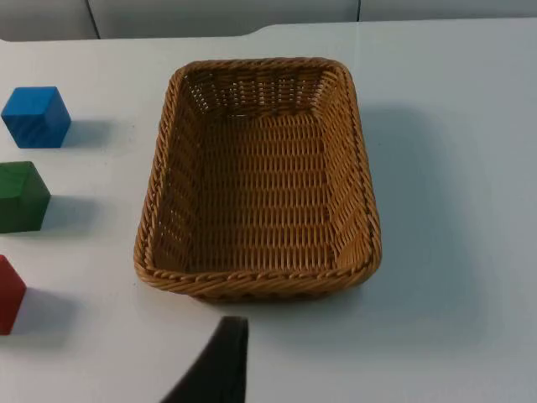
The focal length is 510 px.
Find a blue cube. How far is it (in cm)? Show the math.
Pixel: (36, 116)
Edge pixels: (36, 87), (36, 148)
Size in pixels = 148 - 87 = 61 px
Actual size: about 6.9 cm
Distance from the camera = focal length * actual size / size in pixels = 510 * 6.9 / 61 = 57.7 cm
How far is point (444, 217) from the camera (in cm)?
50.8
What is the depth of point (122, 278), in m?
0.48
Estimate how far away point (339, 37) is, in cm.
73.6
